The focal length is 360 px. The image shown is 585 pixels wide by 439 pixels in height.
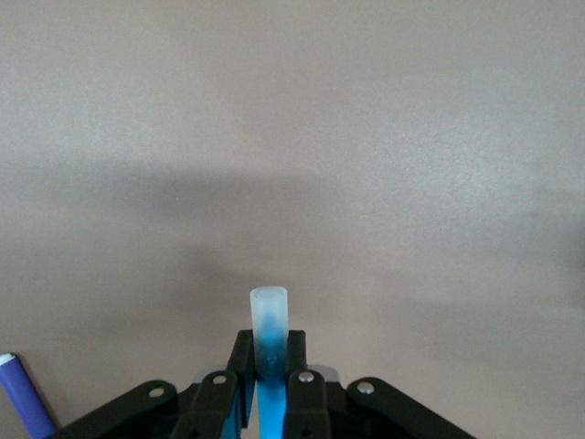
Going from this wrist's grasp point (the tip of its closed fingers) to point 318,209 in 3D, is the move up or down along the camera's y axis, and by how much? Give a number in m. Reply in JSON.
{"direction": "up", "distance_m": 0.068}

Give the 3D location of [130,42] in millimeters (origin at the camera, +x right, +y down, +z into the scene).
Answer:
(-120, -130, 255)

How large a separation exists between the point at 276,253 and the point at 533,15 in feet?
0.786

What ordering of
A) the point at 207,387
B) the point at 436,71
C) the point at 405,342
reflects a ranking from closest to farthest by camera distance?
the point at 207,387 < the point at 436,71 < the point at 405,342

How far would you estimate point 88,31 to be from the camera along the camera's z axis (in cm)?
25.6

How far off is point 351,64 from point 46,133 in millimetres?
234

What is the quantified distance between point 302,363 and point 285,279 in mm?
138

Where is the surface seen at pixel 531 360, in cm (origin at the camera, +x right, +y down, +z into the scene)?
(17.7, 10.5, 26.2)

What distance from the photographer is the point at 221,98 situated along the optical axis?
25.5 cm

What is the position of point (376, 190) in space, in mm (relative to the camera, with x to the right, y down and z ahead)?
(59, -22, 255)

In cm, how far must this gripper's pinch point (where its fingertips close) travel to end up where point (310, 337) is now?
11.4

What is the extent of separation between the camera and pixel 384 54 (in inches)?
9.62

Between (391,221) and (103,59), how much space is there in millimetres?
242

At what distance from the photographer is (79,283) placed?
0.280m

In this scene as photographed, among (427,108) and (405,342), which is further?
(405,342)

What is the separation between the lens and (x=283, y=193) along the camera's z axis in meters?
0.260

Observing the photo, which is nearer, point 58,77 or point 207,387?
point 207,387

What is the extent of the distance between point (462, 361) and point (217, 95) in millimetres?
270

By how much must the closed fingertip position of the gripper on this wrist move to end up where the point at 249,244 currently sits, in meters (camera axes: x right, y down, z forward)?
(-0.023, -0.042, 0.103)

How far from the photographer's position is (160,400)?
0.105 m

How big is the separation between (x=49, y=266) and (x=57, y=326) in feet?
0.162

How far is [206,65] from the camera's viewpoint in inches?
9.98

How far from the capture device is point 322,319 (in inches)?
10.60

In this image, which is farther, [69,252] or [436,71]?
[69,252]

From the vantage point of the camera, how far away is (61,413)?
0.965 feet

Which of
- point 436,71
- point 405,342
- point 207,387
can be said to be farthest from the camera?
point 405,342

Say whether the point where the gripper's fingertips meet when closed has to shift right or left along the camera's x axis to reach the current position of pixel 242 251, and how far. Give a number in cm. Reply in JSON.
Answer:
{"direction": "left", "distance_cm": 2.8}
